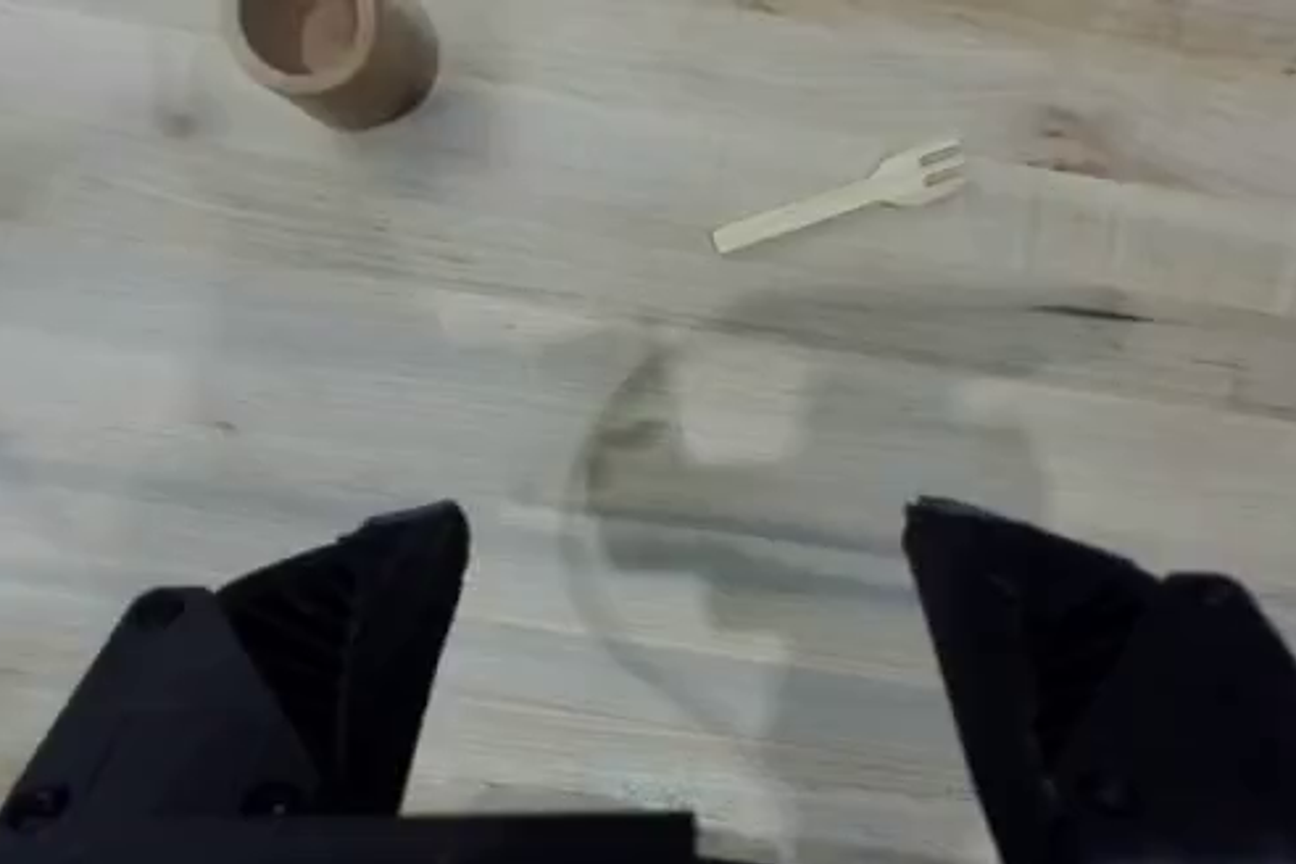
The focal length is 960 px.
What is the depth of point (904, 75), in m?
0.41
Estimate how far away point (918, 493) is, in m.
0.43
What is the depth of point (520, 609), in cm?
43.9
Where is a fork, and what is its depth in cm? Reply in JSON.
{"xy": [841, 196], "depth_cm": 41.3}
